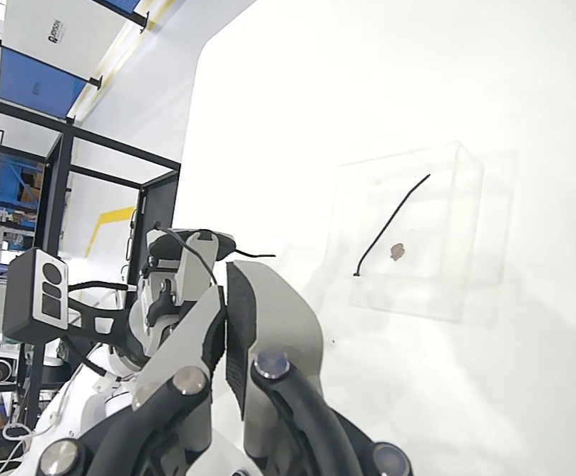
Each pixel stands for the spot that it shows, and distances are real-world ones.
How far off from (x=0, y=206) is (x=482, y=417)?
187.42 inches

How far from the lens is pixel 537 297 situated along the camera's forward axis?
22.5cm

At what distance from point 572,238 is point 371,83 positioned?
221mm

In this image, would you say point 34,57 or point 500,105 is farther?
point 34,57

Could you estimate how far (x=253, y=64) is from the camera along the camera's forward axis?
515mm

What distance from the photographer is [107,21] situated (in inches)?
114.98

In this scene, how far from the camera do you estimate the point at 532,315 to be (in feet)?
0.73

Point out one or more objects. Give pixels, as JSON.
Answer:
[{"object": "loose black strand", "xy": [390, 220]}, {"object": "clear box", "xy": [420, 247]}]

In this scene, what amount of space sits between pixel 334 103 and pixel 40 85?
4.58 m

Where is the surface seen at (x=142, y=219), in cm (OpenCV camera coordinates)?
(-57.0, -5.3, 127.1)

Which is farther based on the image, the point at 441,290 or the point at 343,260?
the point at 343,260

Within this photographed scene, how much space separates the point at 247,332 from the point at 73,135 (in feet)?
3.32

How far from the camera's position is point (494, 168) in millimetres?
261

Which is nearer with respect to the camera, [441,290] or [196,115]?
[441,290]

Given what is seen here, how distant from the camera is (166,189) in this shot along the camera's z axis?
115.6 cm

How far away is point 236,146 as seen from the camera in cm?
50.0

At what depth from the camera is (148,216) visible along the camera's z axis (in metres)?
1.25

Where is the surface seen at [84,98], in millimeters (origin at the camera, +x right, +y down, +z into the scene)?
(-2483, -1682, 3938)
